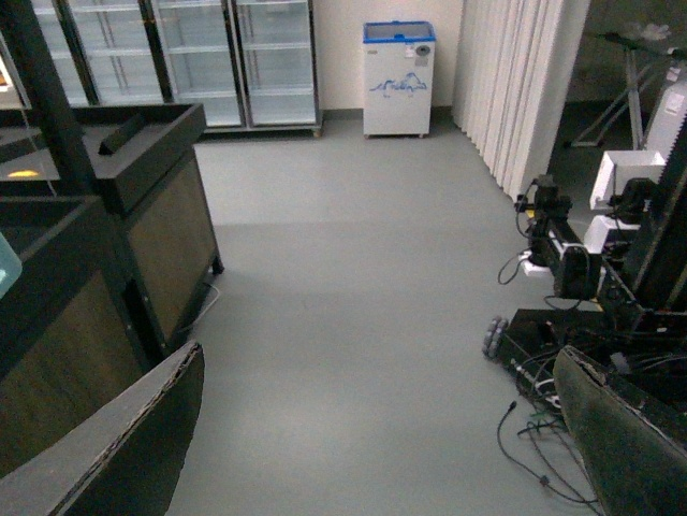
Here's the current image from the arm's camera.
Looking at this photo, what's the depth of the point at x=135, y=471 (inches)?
2.9 inches, roughly.
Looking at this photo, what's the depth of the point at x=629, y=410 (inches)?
3.0 inches, roughly.
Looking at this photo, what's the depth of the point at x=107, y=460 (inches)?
2.6 inches, roughly.
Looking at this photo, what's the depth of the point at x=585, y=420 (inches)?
3.5 inches, roughly.
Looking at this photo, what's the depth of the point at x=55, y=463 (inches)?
2.5 inches, roughly.
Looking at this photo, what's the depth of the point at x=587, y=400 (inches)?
3.5 inches, roughly.
